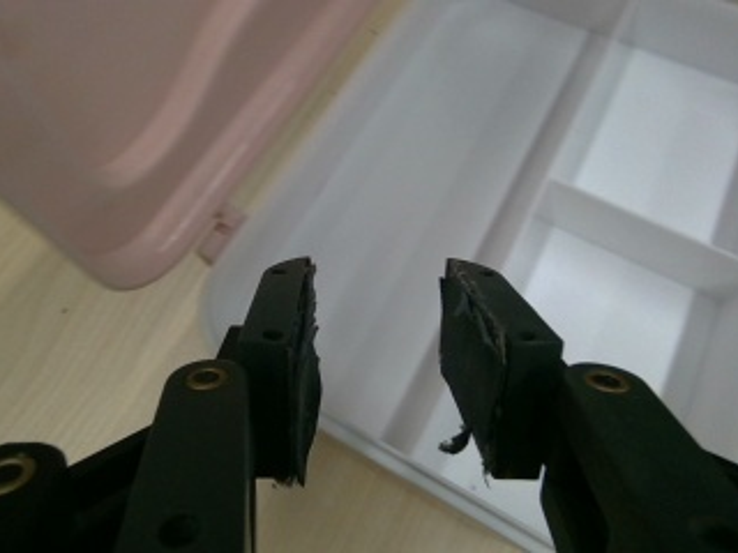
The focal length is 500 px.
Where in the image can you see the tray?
[644,243]

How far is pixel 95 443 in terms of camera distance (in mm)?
252

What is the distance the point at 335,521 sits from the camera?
0.797ft

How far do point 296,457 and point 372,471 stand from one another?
0.605 ft

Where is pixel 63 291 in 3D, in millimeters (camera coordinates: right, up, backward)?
(-181, -9, -284)

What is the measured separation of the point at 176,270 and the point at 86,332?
0.06 meters

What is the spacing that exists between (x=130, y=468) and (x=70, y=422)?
0.767 feet

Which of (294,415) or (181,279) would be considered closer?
(294,415)

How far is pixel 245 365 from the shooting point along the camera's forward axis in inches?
3.07

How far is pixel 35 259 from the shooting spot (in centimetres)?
29.1

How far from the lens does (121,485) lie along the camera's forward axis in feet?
0.21

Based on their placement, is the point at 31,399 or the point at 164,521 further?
the point at 31,399

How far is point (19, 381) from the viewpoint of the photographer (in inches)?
10.34

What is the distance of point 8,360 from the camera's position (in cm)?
26.7

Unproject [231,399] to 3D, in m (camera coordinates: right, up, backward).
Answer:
(-0.019, -0.017, -0.067)

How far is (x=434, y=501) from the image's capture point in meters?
0.25

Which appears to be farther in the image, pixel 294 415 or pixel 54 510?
pixel 294 415
